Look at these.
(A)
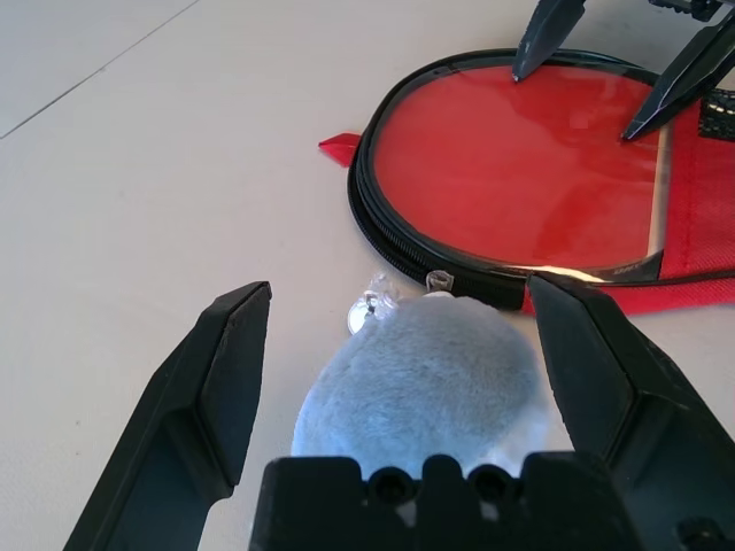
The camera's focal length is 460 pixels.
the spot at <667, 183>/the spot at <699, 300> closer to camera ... spot at <699, 300>
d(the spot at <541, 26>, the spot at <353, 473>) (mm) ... 295
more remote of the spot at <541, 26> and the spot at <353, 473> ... spot at <541, 26>
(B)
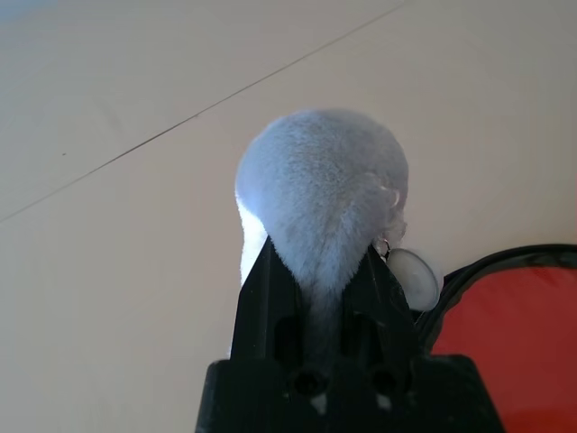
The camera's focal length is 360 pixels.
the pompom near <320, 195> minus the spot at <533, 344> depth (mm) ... -71
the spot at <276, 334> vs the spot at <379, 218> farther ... spot at <379, 218>
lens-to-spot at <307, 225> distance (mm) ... 95
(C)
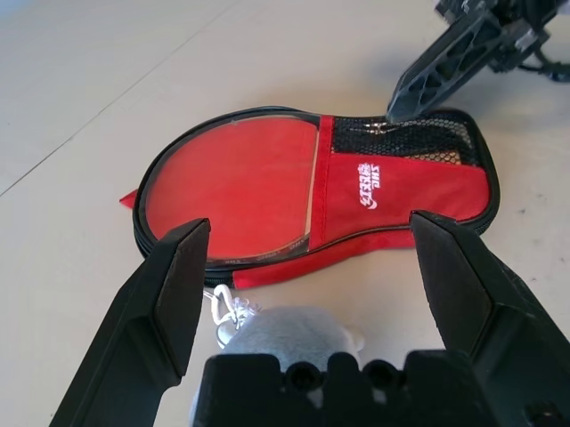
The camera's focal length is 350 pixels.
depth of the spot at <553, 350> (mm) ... 63
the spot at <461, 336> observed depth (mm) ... 86
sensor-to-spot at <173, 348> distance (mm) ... 86
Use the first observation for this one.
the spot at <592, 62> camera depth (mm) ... 285
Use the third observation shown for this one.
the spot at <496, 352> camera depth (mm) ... 78
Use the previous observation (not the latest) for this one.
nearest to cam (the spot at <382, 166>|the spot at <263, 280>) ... spot at <263, 280>
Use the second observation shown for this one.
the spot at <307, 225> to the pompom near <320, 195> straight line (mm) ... 10
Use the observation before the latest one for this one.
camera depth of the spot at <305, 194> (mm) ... 98
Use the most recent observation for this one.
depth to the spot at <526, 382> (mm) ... 69
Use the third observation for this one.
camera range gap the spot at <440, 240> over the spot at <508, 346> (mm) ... 27
